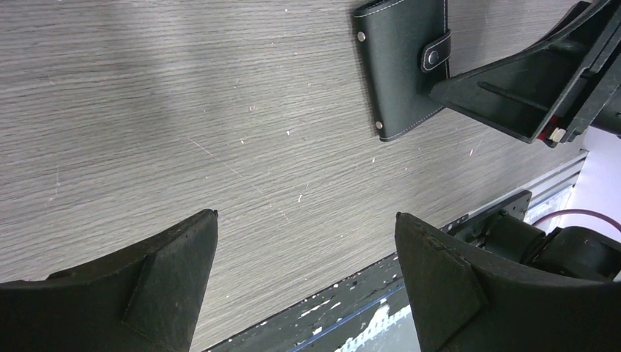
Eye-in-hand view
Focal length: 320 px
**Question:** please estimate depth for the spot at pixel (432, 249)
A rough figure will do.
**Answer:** 10cm

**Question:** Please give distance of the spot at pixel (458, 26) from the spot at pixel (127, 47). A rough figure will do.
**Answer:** 26cm

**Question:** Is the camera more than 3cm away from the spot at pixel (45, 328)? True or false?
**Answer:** true

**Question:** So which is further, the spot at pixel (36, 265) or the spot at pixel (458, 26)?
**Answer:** the spot at pixel (458, 26)

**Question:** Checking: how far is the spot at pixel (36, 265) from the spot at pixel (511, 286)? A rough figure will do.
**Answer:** 22cm

